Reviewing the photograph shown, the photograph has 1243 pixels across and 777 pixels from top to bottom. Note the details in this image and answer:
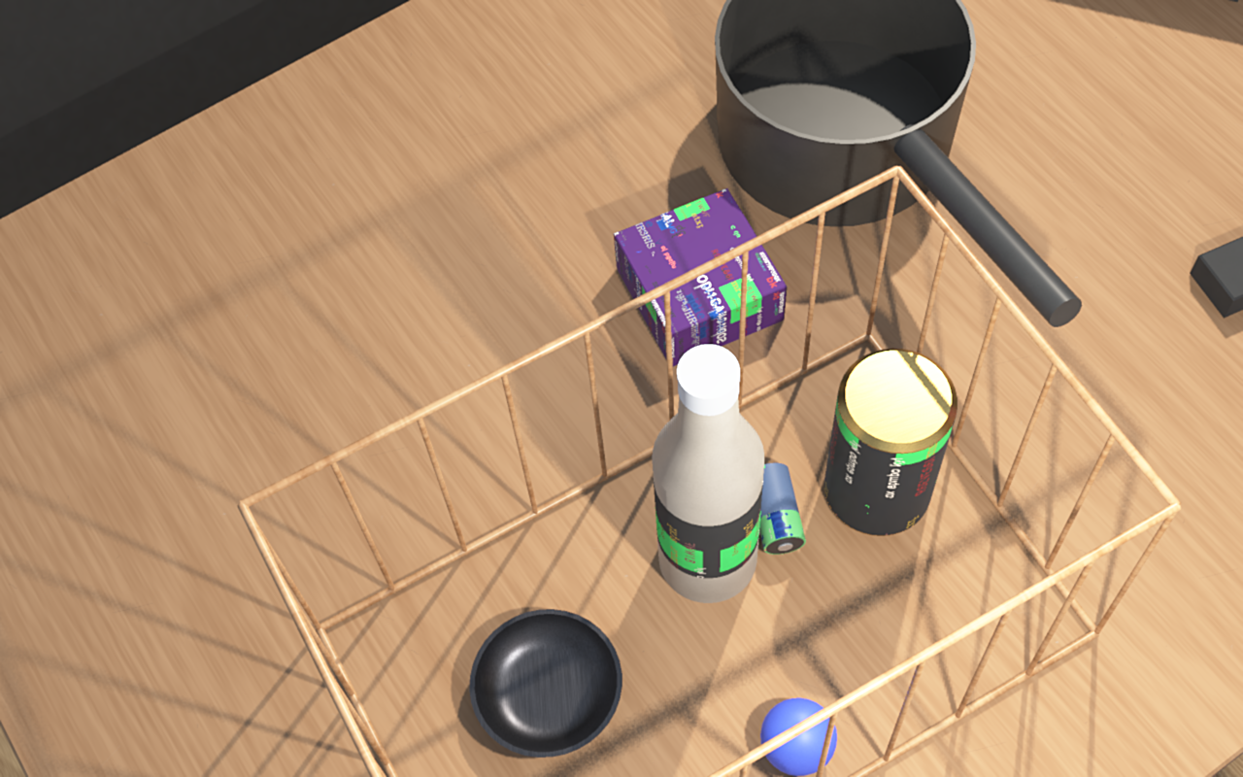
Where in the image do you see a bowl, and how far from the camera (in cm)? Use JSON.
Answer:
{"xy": [546, 683], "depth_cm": 91.6}

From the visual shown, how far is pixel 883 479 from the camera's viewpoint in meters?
0.882

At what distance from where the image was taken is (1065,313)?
89.2 centimetres

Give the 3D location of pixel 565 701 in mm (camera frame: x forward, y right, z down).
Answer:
(910, -33, 183)

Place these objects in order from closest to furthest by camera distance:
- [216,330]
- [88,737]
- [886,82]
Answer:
1. [88,737]
2. [216,330]
3. [886,82]

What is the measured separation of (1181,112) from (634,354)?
429 millimetres

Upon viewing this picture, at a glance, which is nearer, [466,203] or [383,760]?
[383,760]

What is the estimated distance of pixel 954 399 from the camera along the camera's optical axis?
862 mm

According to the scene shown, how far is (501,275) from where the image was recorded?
1060 millimetres

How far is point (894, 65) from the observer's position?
3.693 feet

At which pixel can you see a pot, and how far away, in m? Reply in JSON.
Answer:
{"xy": [859, 96], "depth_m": 1.114}

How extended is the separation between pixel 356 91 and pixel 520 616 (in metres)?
0.438

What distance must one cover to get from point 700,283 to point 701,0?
28.2cm

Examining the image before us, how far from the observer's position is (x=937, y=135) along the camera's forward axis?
1.012 metres

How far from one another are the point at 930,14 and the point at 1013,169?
0.398 ft

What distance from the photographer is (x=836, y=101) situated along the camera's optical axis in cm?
111.2

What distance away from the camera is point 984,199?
0.942 metres

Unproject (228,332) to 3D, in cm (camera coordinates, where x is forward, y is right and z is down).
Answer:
(104.8, -26.4, -3.8)

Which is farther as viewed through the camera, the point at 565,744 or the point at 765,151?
the point at 765,151
